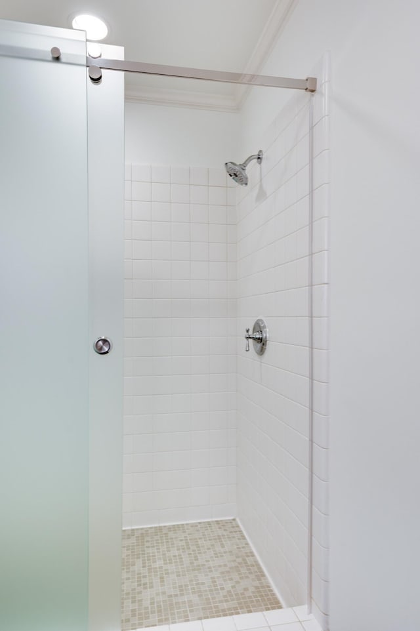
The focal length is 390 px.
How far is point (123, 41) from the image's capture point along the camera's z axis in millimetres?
1861

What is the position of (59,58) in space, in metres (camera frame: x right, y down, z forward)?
(-0.45, -0.78, 1.18)

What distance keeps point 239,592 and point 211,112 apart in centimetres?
247

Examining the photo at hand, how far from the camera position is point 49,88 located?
3.85 ft

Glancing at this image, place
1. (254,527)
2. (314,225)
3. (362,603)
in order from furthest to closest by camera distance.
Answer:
(254,527) → (314,225) → (362,603)

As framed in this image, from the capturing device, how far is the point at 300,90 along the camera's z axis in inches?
56.1

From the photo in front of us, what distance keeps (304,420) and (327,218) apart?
71 centimetres

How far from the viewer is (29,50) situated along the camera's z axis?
117cm

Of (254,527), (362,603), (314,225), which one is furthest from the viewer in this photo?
(254,527)

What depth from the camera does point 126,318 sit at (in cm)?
222

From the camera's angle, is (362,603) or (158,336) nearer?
(362,603)

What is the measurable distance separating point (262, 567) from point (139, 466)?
825 mm

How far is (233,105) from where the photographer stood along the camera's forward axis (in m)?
2.32

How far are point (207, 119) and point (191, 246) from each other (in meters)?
0.77

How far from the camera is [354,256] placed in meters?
1.13

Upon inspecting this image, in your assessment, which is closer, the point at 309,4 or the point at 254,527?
the point at 309,4

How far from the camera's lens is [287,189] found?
5.21 feet

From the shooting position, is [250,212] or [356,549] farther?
[250,212]

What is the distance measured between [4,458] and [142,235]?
1.41 metres

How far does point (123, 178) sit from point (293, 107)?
2.52ft

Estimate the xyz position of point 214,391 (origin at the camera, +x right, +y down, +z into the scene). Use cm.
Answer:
(3, 45, 232)

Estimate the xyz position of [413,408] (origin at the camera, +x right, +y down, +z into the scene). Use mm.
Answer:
(466, 214, 894)

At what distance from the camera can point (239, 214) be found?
90.9 inches
